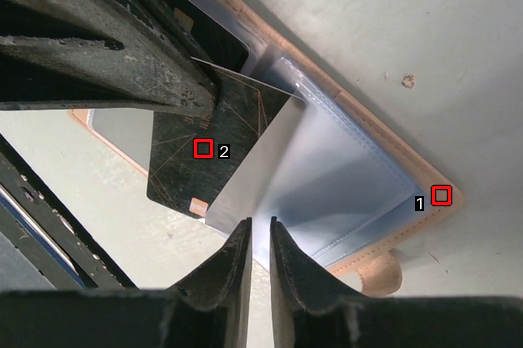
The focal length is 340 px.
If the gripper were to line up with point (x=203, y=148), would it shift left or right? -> left
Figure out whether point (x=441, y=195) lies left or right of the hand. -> right
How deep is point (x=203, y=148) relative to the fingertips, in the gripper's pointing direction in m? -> 0.020 metres
